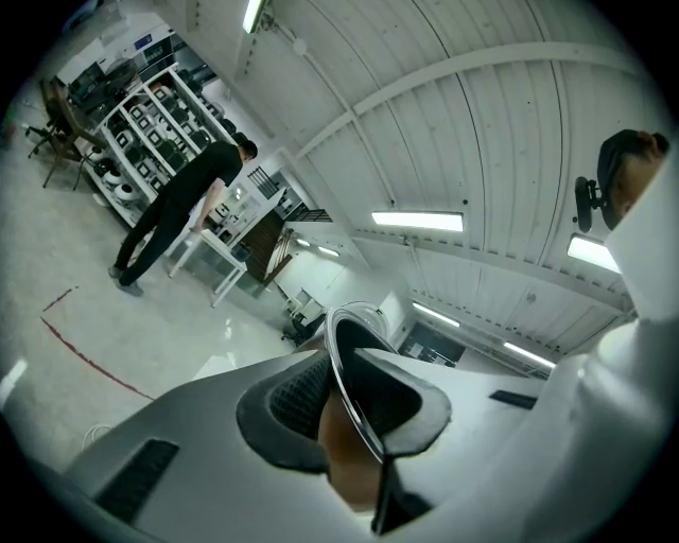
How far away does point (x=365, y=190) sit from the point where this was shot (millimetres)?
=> 2404 millimetres from the camera.
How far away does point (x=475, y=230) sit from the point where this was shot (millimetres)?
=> 1560 millimetres from the camera.
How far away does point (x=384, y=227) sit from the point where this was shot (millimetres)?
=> 2852 millimetres from the camera.
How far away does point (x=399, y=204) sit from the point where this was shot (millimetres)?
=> 2145 millimetres from the camera.
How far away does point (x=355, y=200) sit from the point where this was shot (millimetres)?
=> 2788 millimetres from the camera.
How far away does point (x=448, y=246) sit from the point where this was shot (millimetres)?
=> 2038 millimetres from the camera.
